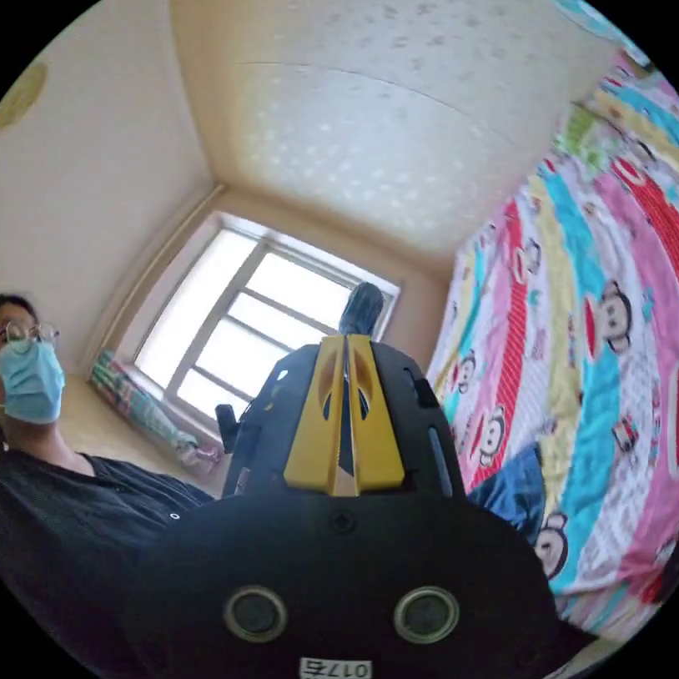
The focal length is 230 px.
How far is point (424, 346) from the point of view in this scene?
1.699 metres

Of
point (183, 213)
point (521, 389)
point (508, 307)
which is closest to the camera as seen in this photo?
point (521, 389)

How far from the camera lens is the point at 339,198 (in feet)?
5.124

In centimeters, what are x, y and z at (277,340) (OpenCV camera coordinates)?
(-50.2, 1.0, 184.0)

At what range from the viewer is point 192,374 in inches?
68.03

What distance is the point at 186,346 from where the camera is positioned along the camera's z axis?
1785mm

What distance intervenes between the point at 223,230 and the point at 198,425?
73.10 inches

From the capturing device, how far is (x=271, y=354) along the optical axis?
1.827 metres

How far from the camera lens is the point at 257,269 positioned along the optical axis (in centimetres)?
195.5

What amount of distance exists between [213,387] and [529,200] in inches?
92.41

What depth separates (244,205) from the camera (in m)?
1.878

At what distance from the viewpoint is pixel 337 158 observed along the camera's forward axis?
1232mm

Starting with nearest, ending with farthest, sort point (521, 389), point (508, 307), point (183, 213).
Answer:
point (521, 389)
point (508, 307)
point (183, 213)

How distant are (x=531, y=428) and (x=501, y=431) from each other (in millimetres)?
112

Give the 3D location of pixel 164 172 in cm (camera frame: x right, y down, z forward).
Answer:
(-146.4, -140.1, 131.6)

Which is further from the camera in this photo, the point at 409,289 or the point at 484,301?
the point at 409,289

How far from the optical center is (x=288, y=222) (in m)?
1.866

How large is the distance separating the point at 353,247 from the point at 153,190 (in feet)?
5.929

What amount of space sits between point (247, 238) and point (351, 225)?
104.2 centimetres

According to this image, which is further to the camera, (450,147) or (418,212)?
(418,212)

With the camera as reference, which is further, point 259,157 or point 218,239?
point 218,239

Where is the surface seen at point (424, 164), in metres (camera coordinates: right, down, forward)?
(0.467, -0.966, 1.028)

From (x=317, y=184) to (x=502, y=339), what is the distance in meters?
1.590
